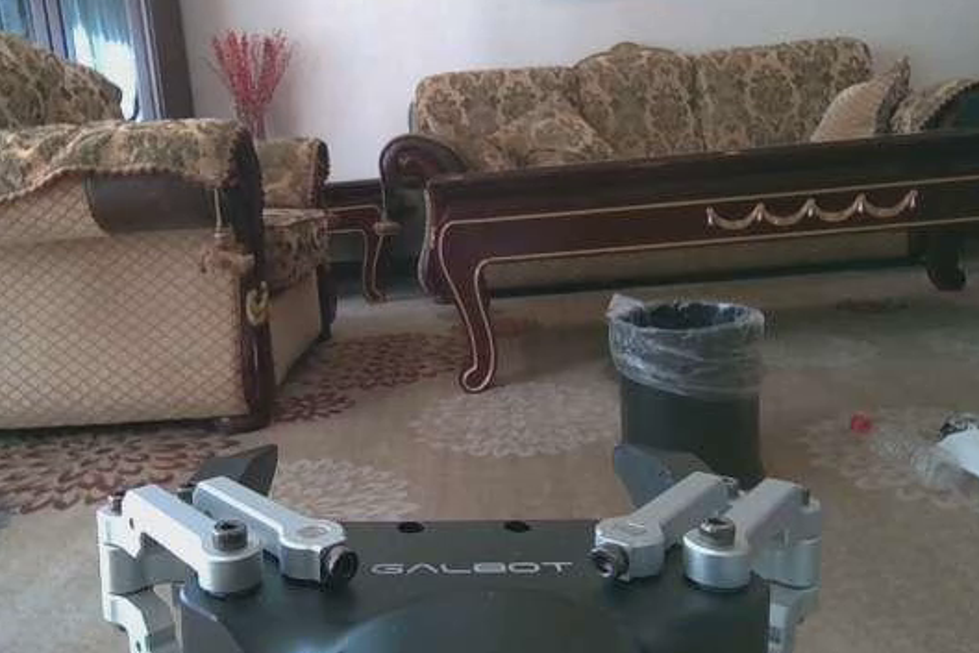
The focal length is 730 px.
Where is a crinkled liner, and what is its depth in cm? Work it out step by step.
Location: (696, 350)
Opposite edges: (611, 350), (759, 350)
Span in the image = 759 − 611 = 148 px
Physical span ≈ 21.6 cm
Distance = focal length × physical span ÷ span in the image = 730 × 21.6 ÷ 148 = 106.5 cm
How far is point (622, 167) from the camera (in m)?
1.517
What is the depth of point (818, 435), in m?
1.291
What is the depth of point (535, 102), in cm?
328.5
